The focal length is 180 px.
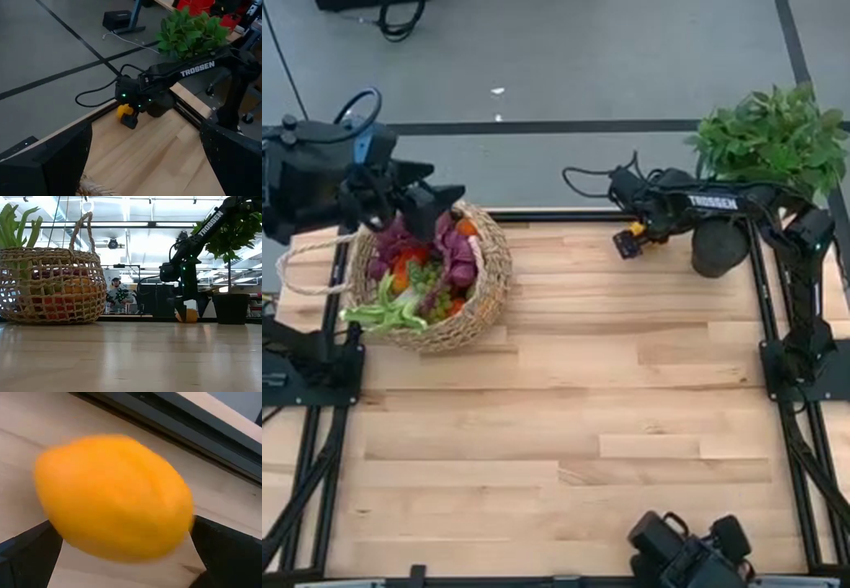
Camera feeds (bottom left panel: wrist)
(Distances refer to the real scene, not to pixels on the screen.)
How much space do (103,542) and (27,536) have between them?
0.03m

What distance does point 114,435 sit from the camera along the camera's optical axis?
0.390 ft

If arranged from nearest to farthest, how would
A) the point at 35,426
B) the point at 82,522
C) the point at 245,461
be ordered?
1. the point at 82,522
2. the point at 35,426
3. the point at 245,461

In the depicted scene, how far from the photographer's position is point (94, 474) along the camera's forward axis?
0.272 ft

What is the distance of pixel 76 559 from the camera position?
123 millimetres

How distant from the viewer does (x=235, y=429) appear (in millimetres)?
126

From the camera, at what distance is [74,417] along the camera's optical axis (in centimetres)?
10.9

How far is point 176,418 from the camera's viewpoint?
11.4cm

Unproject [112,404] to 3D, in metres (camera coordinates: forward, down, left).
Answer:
(0.104, -0.051, 0.011)

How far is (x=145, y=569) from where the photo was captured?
0.14m

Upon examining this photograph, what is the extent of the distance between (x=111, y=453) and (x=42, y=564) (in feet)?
0.20

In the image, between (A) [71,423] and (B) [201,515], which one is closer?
(A) [71,423]

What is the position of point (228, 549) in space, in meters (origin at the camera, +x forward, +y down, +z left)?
(0.080, 0.025, -0.042)

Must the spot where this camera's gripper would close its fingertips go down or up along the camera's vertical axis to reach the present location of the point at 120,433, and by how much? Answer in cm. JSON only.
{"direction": "up", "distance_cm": 5.8}

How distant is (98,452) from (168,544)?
60mm

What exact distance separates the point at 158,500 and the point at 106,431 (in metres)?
0.06

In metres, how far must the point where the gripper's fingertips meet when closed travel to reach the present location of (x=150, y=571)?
0.06

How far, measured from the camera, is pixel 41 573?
7.4cm

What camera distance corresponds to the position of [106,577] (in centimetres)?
13.3

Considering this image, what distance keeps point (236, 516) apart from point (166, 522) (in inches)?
4.14

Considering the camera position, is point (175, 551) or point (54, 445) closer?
point (54, 445)

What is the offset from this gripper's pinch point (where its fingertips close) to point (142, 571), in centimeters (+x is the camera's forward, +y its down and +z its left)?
(3.3, 4.6, -1.0)

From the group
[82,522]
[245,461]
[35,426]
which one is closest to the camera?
[82,522]

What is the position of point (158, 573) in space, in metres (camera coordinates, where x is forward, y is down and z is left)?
(0.147, 0.069, -0.022)

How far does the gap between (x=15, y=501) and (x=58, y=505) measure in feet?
0.15

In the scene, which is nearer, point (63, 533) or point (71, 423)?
point (63, 533)

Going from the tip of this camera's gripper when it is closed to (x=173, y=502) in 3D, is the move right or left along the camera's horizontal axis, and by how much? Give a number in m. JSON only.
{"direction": "right", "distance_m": 0.022}
